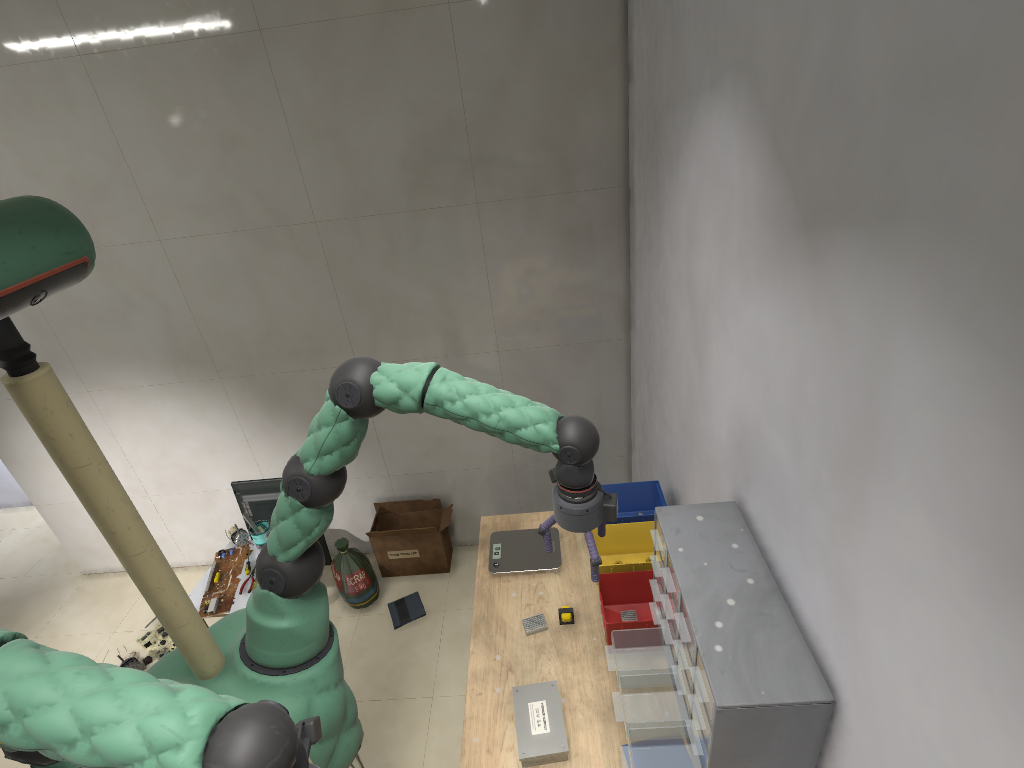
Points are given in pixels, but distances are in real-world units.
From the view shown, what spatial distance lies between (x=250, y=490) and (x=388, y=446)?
0.736m

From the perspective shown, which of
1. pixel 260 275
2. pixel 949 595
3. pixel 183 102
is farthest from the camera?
pixel 260 275

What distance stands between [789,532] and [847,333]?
0.364 m

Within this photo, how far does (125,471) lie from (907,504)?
3.059 meters

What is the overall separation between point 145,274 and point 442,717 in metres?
2.053

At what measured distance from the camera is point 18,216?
628mm

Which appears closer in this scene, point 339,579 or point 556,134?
point 556,134

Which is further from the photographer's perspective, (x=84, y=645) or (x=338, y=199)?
(x=84, y=645)

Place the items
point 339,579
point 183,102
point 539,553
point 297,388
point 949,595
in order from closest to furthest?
point 949,595, point 539,553, point 183,102, point 297,388, point 339,579

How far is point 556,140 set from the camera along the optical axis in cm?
186.9

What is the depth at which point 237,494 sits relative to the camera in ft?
8.704

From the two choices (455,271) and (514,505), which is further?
(514,505)

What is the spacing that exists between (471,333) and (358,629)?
56.42 inches

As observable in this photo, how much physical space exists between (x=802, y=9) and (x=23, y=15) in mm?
2260

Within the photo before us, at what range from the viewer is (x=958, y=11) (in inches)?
17.11

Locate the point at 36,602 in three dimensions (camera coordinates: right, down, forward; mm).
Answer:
(-2462, 1131, 2830)

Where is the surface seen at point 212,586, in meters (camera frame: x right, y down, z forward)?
(-1.328, 0.898, 2.424)

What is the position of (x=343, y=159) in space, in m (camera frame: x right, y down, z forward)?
(-0.588, -0.783, 1.907)

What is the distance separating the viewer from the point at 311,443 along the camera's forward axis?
2.875 ft

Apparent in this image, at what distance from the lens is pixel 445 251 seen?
2.065m

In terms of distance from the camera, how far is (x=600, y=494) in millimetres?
863

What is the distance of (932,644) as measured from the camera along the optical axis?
1.765 feet

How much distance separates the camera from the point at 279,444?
2521 mm
